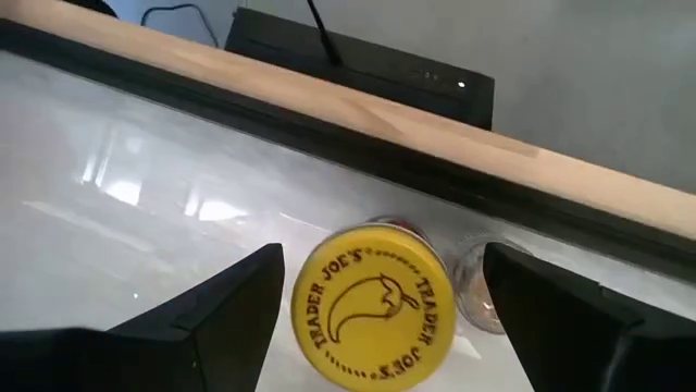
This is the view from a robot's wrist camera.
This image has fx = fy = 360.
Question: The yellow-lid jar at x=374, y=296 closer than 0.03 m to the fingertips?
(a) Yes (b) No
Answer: a

